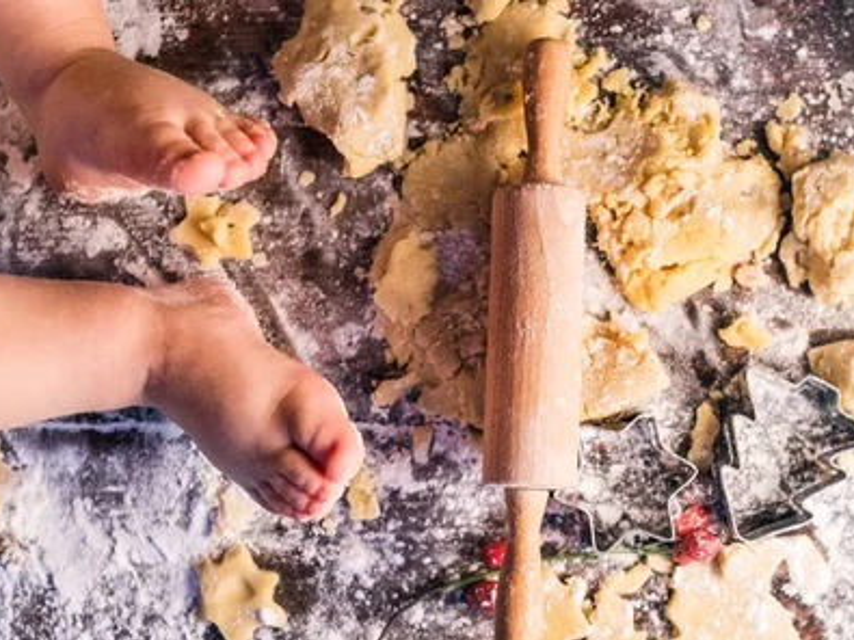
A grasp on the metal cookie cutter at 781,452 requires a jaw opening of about six centimetres.
